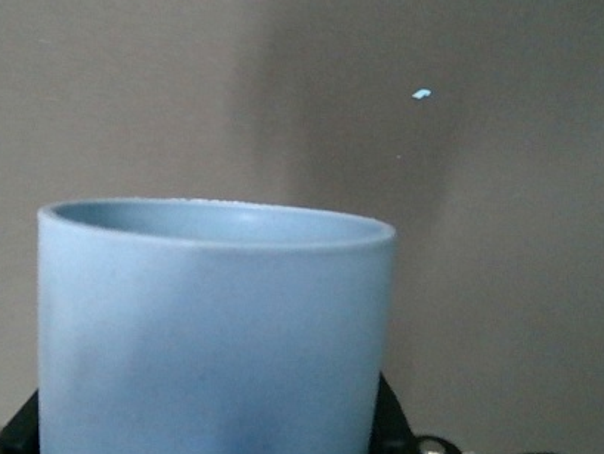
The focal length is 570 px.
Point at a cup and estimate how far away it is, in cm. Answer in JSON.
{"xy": [211, 330], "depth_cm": 9.6}
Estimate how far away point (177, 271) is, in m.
0.094
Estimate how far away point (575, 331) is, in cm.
26.5
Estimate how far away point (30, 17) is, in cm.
24.6
